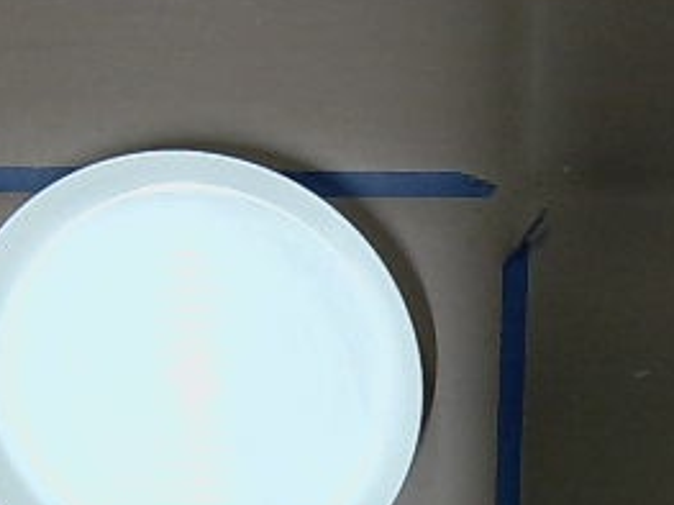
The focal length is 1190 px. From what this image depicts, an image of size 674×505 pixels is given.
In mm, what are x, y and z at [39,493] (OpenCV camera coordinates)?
(-119, 97, 480)

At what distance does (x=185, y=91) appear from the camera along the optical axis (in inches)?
18.02

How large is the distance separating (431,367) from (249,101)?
12.4 cm

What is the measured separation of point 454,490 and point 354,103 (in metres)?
0.158

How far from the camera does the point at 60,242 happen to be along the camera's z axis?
1.520 feet

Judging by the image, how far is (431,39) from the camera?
1.463 ft

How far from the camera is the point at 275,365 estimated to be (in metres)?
0.466

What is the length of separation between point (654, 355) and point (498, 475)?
0.078 metres

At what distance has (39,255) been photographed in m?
0.464

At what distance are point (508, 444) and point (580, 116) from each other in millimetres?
131

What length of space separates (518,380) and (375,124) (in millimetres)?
114

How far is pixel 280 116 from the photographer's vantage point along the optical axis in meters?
0.455

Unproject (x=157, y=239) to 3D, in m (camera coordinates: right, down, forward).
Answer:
(-0.069, -0.005, 0.462)

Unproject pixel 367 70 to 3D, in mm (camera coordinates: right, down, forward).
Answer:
(12, -68, 450)

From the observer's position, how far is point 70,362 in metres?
0.473

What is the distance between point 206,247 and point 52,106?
0.079 m

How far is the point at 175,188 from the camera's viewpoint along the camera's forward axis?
0.455 metres

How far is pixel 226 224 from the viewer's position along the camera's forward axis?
1.504ft
